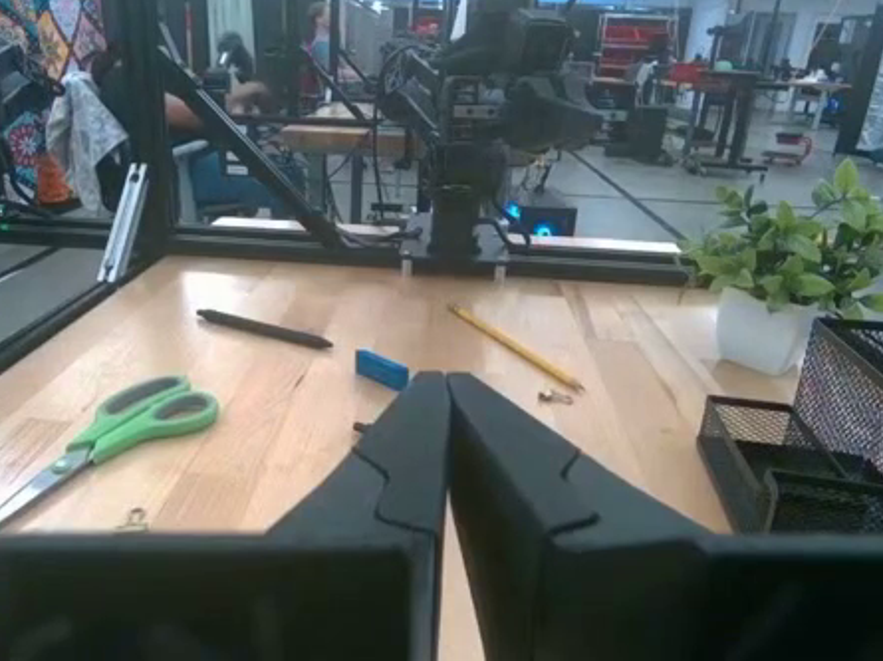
How big is the sideways gap from the hand to the scissors, and which way? Tell me briefly. -> 166 mm to the left, roughly.
How far forward until the jaws are level with the scissors? Tell me briefly. -> Still 284 mm.
